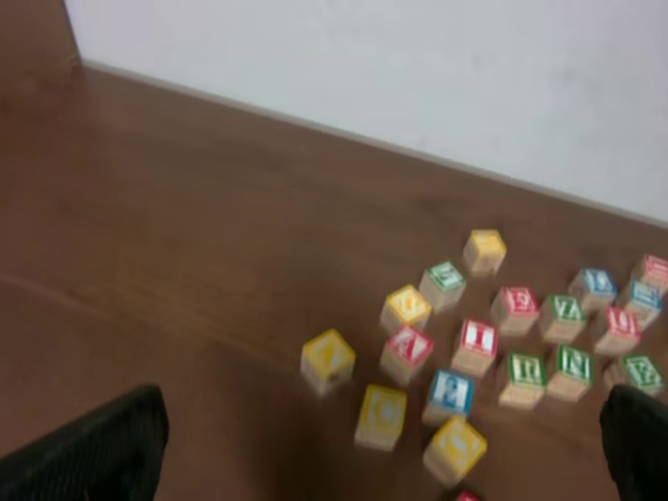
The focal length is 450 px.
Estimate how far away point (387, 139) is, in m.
0.607
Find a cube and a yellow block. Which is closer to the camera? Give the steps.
Cube: pixel (458, 446), depth ≈ 30.8 cm
Yellow block: pixel (329, 354), depth ≈ 33.9 cm
Depths: 30.8 < 33.9
Closer to the camera: cube
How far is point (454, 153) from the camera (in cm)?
59.8
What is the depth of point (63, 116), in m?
0.529
